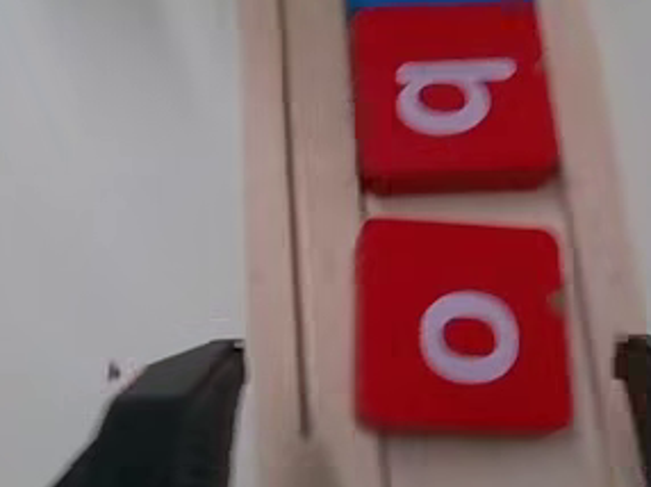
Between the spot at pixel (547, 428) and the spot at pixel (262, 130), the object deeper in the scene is the spot at pixel (262, 130).
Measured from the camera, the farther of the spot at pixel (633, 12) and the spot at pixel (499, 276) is the spot at pixel (633, 12).
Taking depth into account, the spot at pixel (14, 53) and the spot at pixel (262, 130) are 49 mm apart.
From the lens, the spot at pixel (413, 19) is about 154 mm away.
